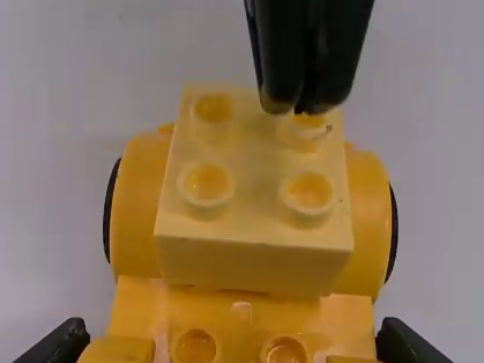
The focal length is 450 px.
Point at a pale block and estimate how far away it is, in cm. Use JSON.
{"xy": [254, 263], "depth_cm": 7.5}
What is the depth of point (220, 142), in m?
0.081
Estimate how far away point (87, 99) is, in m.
0.144
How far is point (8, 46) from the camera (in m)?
0.156
